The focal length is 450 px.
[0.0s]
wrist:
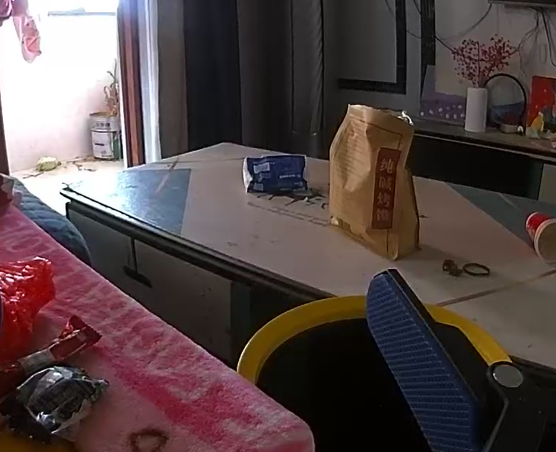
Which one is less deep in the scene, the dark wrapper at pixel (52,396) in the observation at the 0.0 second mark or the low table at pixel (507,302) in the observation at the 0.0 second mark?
The dark wrapper
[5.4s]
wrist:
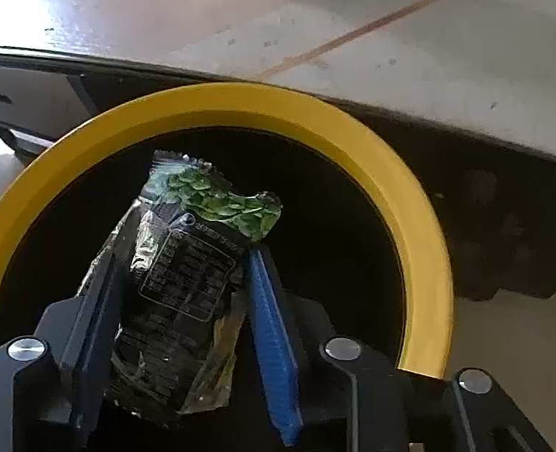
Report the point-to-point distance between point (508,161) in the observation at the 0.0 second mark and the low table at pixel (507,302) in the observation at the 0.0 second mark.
128.5 cm
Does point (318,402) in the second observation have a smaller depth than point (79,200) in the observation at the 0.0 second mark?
Yes
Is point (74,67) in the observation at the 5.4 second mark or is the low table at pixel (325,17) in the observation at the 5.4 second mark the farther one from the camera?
Point (74,67) in the observation at the 5.4 second mark
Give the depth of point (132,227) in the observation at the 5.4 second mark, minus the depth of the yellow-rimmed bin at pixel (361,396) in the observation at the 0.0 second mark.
-41.1 cm
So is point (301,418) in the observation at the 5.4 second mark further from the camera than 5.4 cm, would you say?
Yes
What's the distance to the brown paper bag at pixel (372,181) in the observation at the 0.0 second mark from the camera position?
78.2 cm
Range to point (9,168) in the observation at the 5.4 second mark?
103.4 cm
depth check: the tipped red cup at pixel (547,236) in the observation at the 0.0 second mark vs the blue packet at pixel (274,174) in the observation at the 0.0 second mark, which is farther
The blue packet
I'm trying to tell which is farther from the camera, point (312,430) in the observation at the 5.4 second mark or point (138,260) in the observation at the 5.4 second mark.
Point (138,260) in the observation at the 5.4 second mark
